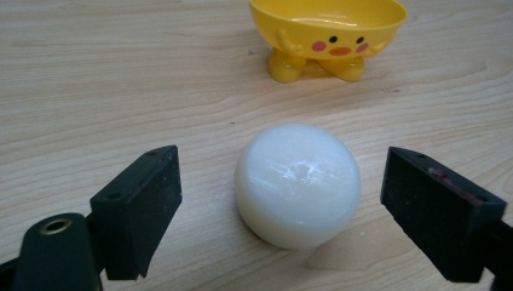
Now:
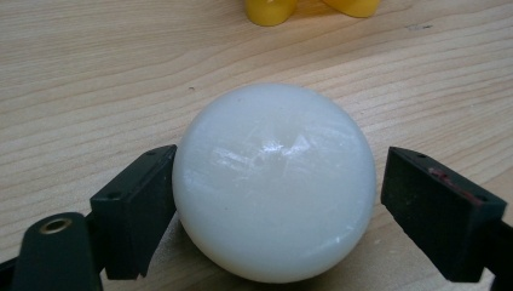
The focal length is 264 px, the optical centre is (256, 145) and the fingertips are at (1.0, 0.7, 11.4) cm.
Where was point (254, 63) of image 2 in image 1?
[276, 108]
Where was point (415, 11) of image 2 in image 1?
[388, 79]
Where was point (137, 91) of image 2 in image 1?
[194, 122]
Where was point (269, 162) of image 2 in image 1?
[298, 168]
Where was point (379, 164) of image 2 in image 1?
[363, 182]
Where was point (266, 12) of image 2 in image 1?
[284, 72]
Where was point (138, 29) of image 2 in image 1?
[192, 79]
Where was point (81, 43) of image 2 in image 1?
[152, 85]
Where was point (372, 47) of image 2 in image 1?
[358, 102]
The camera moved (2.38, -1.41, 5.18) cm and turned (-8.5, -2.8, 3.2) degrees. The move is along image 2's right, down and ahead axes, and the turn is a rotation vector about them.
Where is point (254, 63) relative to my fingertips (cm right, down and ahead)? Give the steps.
In image 1: (276, 108)
Lens distortion: small
Without the rotation = (276, 108) rotated by (8.5, 2.8, -3.2) degrees = (287, 65)
Disparity in x = 287 - 254 = 33 px
Pixels from centre = 287 - 256 = 31 px
Depth = (focal length · move right - pixels from centre · move ahead) / disparity = (264 · 2.38 - 31 · 5.18) / 33 = (628.32 - 160.58) / 33 = 467.74 / 33 = 14.2 cm
Right of the camera = (x - centre x) · depth / focal length = (254 - 256) · 14.2 / 264 = -0.1 cm
Down from the camera = (y - centre y) · depth / focal length = (63 - 145) · 14.2 / 264 = -4.4 cm
From the fingertips = (right, down, depth) - fingertips = (-0.1, -4.4, 14.2) - (1.0, 0.7, 11.4) = (-1.1, -5.1, 2.8) cm
Would closing now pinch that exact spot? no
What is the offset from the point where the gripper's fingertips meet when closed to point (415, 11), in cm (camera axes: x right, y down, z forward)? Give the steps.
In image 1: (388, 79)
Lens distortion: small
Without the rotation = (388, 79) rotated by (8.5, 2.8, -3.2) degrees = (407, 25)
Disparity in y = 25 - 11 = 14 px
Pixels from centre = 25 - 145 = -120 px
Depth = (focal length · move down - pixels from centre · move ahead) / disparity = (264 · (-1.41) - (-120) · 5.18) / 14 = (-372.24 - (-621.6)) / 14 = 249.36 / 14 = 17.8 cm
Right of the camera ≈ 10.8 cm
Down from the camera ≈ -9.1 cm
From the fingertips = (right, down, depth) - fingertips = (10.8, -9.1, 17.8) - (1.0, 0.7, 11.4) = (9.8, -9.8, 6.4) cm
Would closing now pinch that exact spot? no
